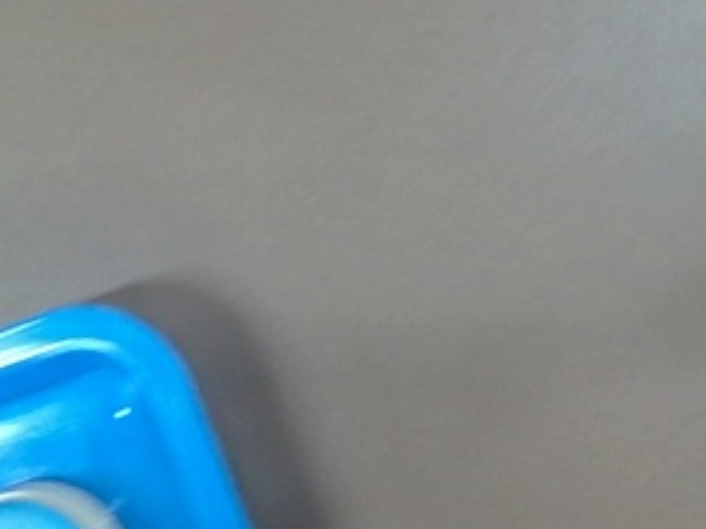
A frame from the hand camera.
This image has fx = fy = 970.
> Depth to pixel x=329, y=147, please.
Approx. 32.5 centimeters.
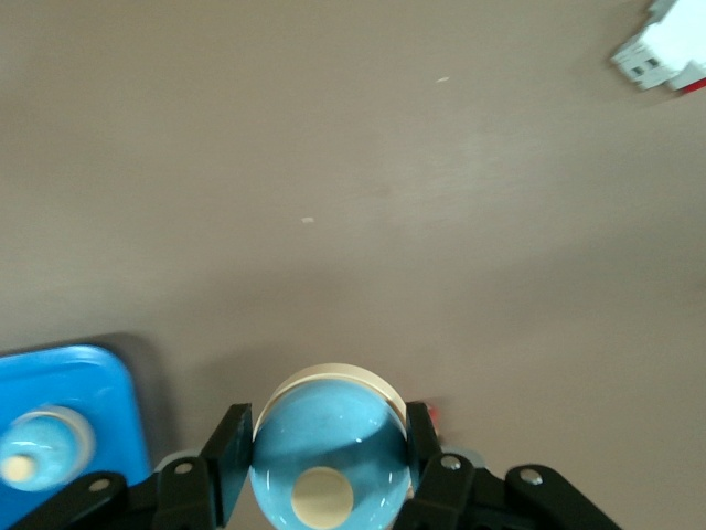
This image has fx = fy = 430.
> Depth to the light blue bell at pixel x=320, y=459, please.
Approx. 13.7 centimeters.
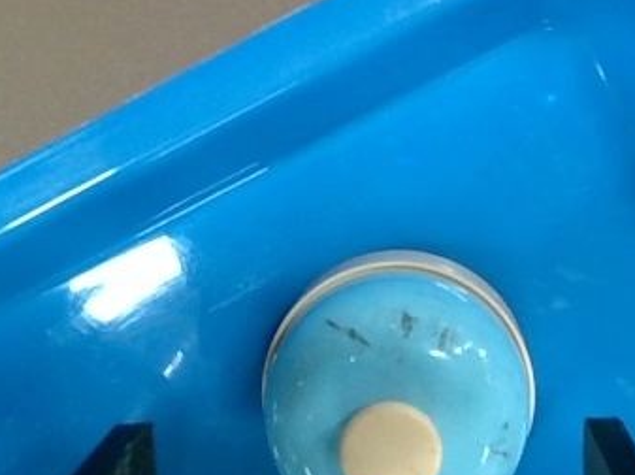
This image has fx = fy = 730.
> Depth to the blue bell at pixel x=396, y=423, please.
Approx. 14.8 centimeters.
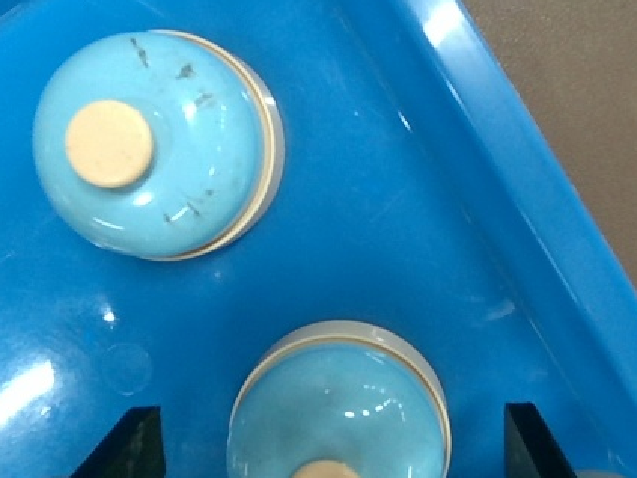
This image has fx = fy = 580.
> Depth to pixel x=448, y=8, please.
Approx. 13.6 centimeters.
